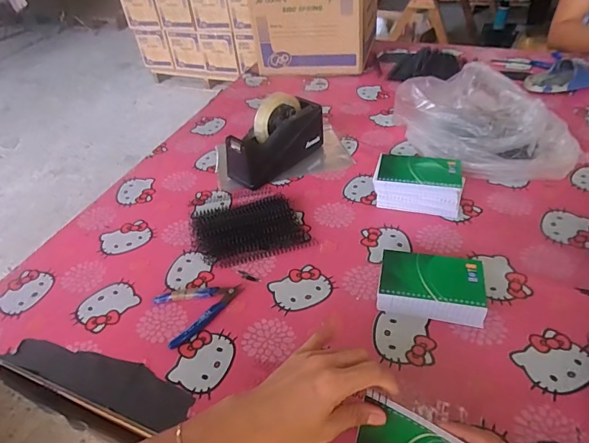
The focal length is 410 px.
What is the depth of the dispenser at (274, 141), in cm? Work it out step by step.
Opposite edges: (226, 173), (322, 108)
True size ≈ 21.6 cm
Size in the image = sqrt((322 - 226)^2 + (173 - 108)^2) = 116 px
Depth = focal length * true size / size in the image = 410 * 21.6 / 116 = 76.3 cm
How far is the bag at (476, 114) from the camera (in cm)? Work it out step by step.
Opposite edges: (397, 88), (579, 162)
True size ≈ 36.1 cm
Size in the image = sqrt((579 - 397)^2 + (162 - 88)^2) = 196 px
Depth = focal length * true size / size in the image = 410 * 36.1 / 196 = 75.5 cm
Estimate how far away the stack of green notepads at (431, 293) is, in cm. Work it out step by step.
Opposite edges: (378, 282), (487, 299)
True size ≈ 14.5 cm
Size in the image = sqrt((487 - 378)^2 + (299 - 282)^2) = 110 px
Depth = focal length * true size / size in the image = 410 * 14.5 / 110 = 54.0 cm
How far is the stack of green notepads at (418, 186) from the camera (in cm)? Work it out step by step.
Opposite edges: (373, 176), (462, 191)
True size ≈ 14.9 cm
Size in the image = sqrt((462 - 373)^2 + (191 - 176)^2) = 90 px
Depth = focal length * true size / size in the image = 410 * 14.9 / 90 = 67.9 cm
